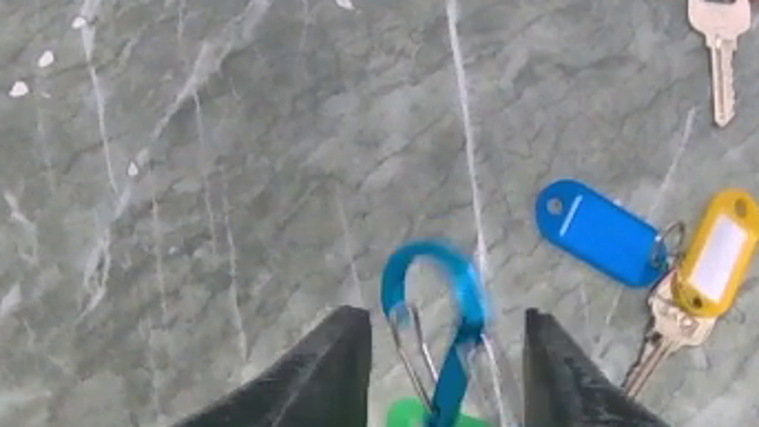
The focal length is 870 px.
Which side of the image would the blue-tagged key move toward on its way to the blue S-shaped clip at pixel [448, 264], the left or the right?

left

What direction should the gripper shift laterally to get farther from the yellow tag?

left

